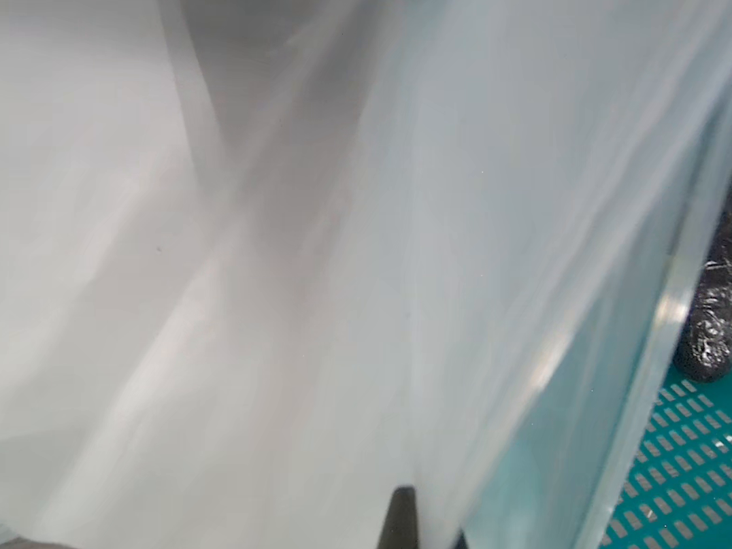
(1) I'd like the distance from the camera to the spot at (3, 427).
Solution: 19.4cm
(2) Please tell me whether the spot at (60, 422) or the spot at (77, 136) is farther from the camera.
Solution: the spot at (60, 422)
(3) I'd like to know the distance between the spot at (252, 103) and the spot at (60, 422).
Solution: 14.2cm
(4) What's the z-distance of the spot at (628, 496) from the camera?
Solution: 24.2cm
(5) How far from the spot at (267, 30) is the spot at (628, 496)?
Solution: 28.2cm
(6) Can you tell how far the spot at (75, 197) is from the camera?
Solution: 17.6cm
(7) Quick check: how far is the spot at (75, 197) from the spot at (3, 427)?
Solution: 9.0cm
